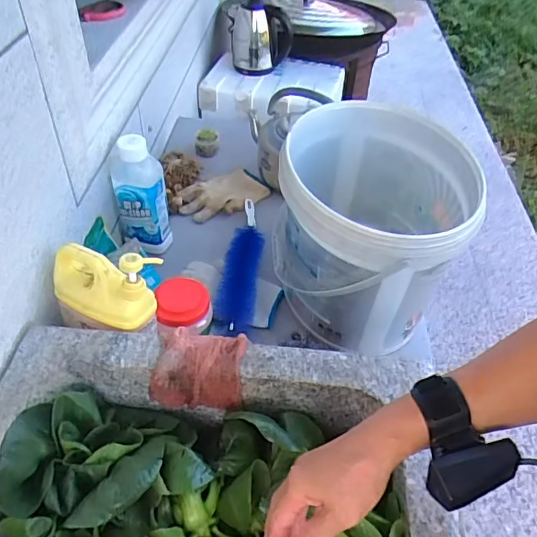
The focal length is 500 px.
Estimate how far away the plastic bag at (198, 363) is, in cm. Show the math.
Edges: (151, 373), (240, 373)
Physical size across the view ≈ 11.7 cm
Size in pixels = 240 - 151 = 89 px
Depth = focal length × physical size / size in pixels = 500 × 11.7 / 89 = 65.7 cm
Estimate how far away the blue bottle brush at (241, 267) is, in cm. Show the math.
Edges: (249, 199), (229, 336)
Physical size across the view ≈ 26.7 cm
Size in pixels = √((249 - 229)² + (336 - 199)²) = 138 px
Depth = focal length × physical size / size in pixels = 500 × 26.7 / 138 = 96.7 cm
